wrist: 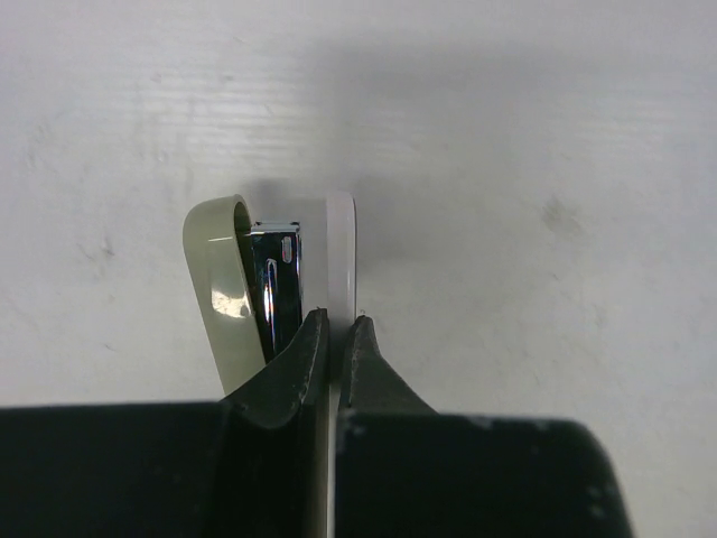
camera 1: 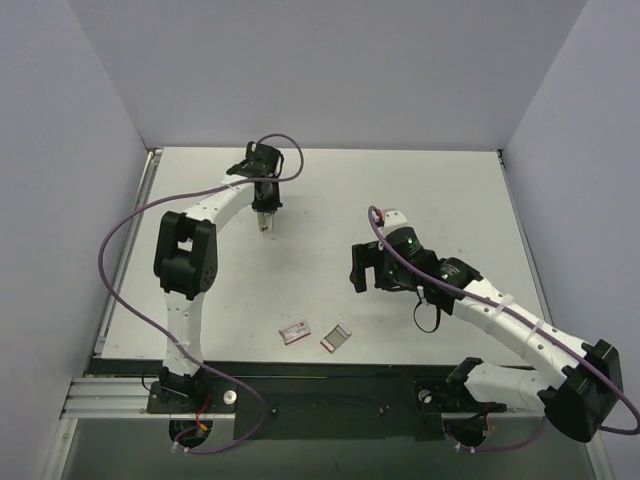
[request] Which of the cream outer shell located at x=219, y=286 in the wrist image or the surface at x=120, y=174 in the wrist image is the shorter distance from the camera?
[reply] Looking at the cream outer shell located at x=219, y=286 in the wrist image and the surface at x=120, y=174 in the wrist image, what sits nearer the lens is the cream outer shell located at x=219, y=286 in the wrist image.
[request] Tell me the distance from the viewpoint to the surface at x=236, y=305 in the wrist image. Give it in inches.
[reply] The z-distance from the camera to the surface at x=236, y=305 in the wrist image is 5.3in.
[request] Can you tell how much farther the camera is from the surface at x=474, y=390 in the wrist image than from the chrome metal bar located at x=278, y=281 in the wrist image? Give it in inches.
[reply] With the chrome metal bar located at x=278, y=281 in the wrist image set to zero depth, the surface at x=474, y=390 in the wrist image sits at 3.2in.
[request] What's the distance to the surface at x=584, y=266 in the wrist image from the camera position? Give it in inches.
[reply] The surface at x=584, y=266 in the wrist image is at a depth of 7.7in.
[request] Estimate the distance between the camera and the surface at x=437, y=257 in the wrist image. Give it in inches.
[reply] The camera is separated from the surface at x=437, y=257 in the wrist image by 7.5in.
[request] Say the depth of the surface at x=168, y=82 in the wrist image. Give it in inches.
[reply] The camera's distance to the surface at x=168, y=82 in the wrist image comes out to 6.4in.
